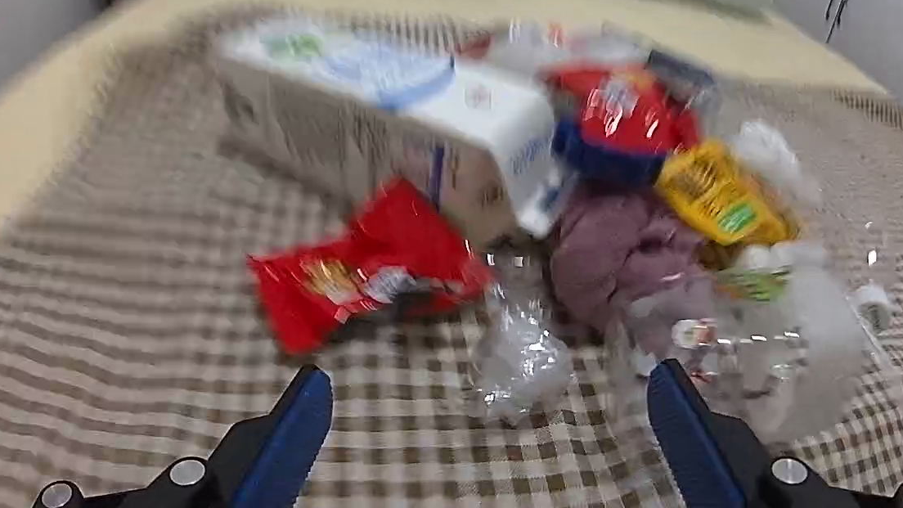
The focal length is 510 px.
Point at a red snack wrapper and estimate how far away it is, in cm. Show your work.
Location: (402, 260)
Edge pixels: (271, 326), (452, 229)
Size in the image = sqrt((452 - 271)^2 + (326 - 229)^2) = 205 px
Real size ≈ 9.2 cm
Depth = focal length * real size / size in the image = 510 * 9.2 / 205 = 22.9 cm
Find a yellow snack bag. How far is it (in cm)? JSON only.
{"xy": [701, 182], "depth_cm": 26.3}
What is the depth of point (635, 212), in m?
0.217
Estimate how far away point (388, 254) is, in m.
0.223
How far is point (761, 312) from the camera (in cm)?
15.9
